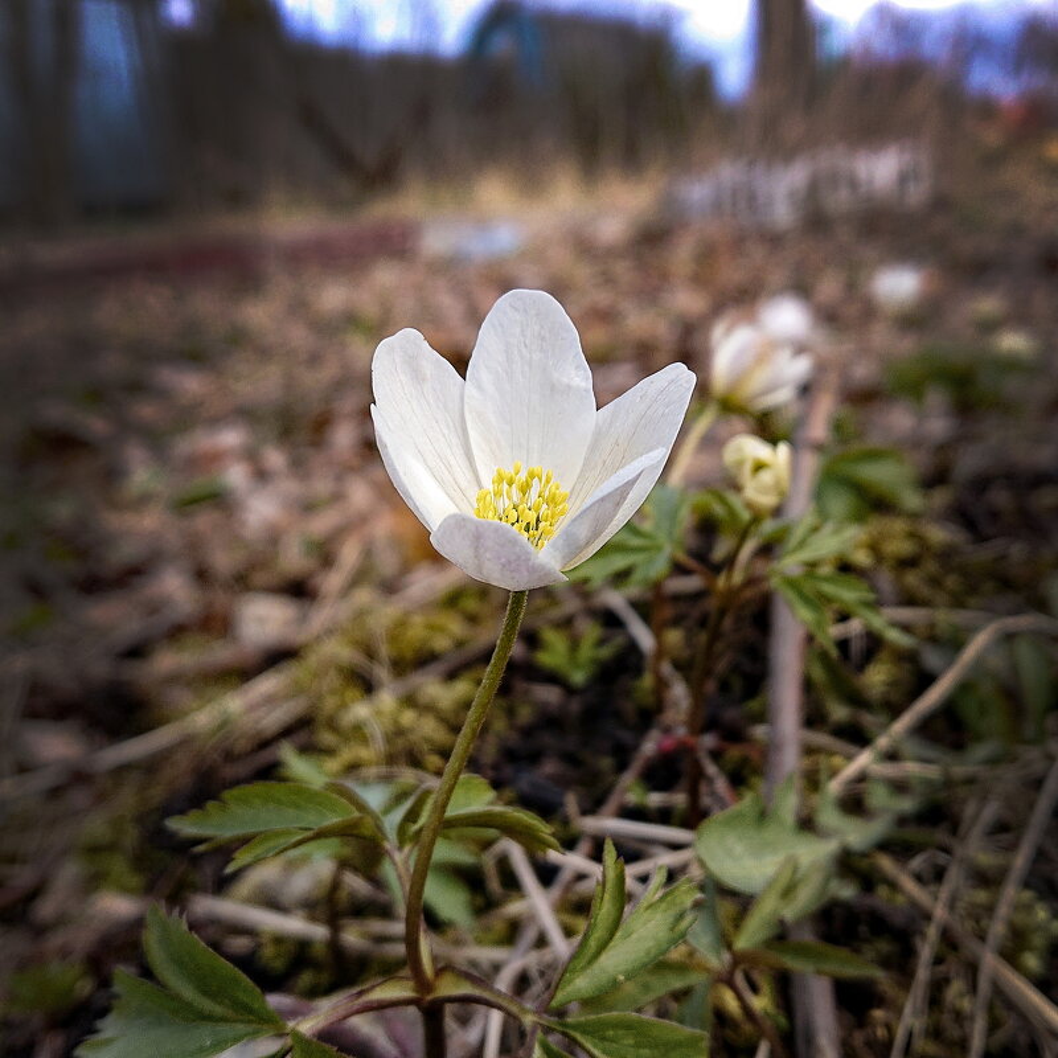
Let's figure out how wide the white petal at column 422, row 427 is. Use inches.
0.4
What does the flower stalk at column 445, row 794 measure lengthwise? Use inches.
1.6
How long is the white petal at column 422, row 427? Use inches.
0.8
Looking at this photo, what's the depth of the green leaf at column 279, row 820? Use inches.
5.2
